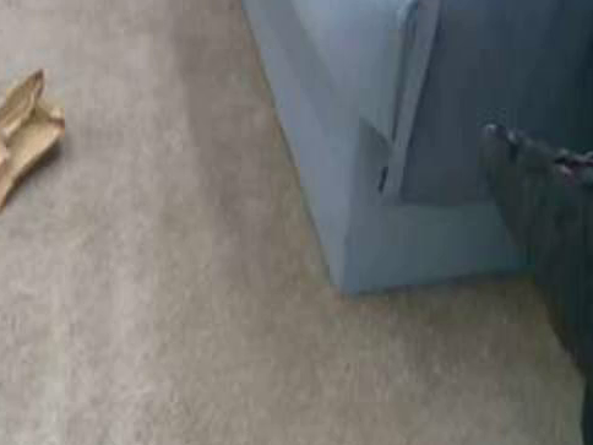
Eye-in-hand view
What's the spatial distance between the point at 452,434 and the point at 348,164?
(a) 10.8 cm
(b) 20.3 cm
(b) 20.3 cm
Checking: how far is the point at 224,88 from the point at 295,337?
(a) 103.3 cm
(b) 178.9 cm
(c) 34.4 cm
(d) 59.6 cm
(c) 34.4 cm
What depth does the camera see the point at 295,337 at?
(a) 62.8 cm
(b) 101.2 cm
(a) 62.8 cm
